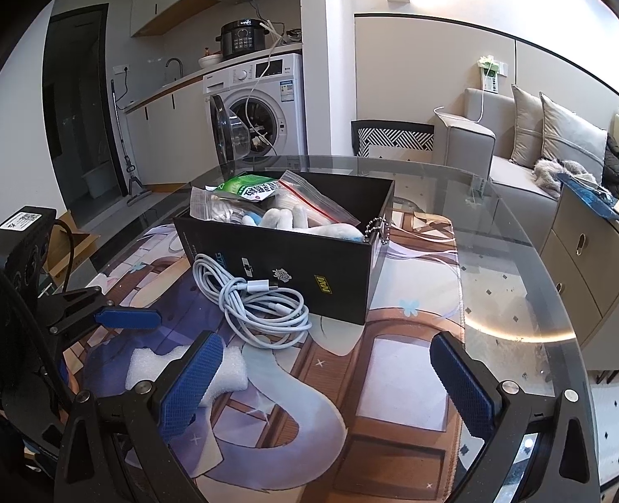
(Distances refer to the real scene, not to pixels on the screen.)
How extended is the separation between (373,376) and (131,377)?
0.170 metres

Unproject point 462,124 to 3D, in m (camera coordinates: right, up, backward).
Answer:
(0.569, 0.495, -0.745)

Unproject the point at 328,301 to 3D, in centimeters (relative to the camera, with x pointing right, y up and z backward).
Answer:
(1.4, -3.7, -18.3)

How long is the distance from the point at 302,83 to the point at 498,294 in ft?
4.016

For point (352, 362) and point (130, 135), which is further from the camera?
point (130, 135)

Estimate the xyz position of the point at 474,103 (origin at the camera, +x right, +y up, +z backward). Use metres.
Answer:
(0.920, 0.868, -1.031)

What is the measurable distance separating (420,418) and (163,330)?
0.708ft

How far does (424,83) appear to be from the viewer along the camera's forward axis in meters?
1.187

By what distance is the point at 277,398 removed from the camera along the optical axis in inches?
5.57

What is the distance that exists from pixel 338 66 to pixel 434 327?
134.5 cm

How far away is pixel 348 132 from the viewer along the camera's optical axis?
138.6 cm

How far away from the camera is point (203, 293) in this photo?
0.729 feet

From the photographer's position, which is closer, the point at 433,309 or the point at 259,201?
the point at 433,309

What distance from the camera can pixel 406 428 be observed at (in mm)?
114

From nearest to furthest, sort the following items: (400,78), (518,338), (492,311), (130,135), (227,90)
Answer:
(518,338) < (492,311) < (227,90) < (400,78) < (130,135)

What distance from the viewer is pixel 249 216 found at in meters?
0.197

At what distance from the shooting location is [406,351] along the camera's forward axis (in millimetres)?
160

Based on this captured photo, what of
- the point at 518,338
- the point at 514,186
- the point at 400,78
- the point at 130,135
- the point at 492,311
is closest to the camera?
the point at 518,338

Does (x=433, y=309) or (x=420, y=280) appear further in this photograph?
(x=420, y=280)

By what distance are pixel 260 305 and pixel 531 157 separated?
1.488 meters

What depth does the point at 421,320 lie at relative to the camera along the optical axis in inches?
7.10

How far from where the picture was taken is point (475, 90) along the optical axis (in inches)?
39.27

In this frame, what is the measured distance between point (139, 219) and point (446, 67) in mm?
1688
